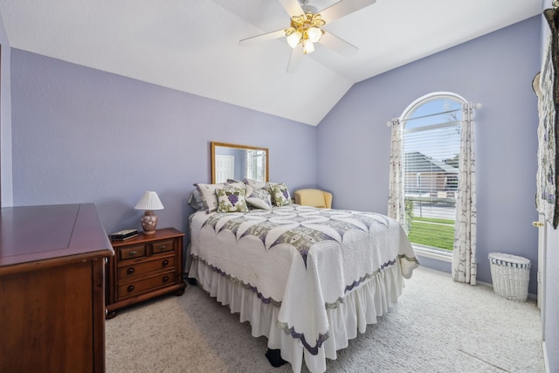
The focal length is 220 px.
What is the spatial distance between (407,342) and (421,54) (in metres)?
3.50

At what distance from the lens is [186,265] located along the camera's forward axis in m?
2.73

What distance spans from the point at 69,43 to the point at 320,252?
9.63ft

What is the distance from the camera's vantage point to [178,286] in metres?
2.37

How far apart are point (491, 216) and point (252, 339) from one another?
3.02 m

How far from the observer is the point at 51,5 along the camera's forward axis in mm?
1854

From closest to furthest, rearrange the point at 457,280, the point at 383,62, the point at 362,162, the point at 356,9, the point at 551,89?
the point at 551,89 → the point at 356,9 → the point at 457,280 → the point at 383,62 → the point at 362,162

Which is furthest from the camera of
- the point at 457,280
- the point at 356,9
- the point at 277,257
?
the point at 457,280

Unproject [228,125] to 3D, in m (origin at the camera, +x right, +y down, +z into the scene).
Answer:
(-0.77, -0.92, 3.34)

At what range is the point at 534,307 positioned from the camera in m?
2.18

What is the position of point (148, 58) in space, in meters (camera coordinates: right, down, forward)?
(-1.45, -1.42, 2.45)

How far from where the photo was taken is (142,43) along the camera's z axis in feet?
7.61

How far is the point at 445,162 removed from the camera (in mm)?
3113

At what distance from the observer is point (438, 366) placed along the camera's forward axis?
1.47m

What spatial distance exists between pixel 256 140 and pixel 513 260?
352 cm

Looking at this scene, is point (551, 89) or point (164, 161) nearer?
point (551, 89)

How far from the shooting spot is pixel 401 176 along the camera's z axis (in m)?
3.40

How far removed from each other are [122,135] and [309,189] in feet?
10.3

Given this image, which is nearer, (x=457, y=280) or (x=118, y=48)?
(x=118, y=48)

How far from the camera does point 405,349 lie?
161 cm

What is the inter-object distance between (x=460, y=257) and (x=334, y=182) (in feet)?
7.37

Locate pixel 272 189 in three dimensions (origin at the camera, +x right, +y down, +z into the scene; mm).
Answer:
(-109, 51, 3242)

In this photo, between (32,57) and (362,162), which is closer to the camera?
(32,57)
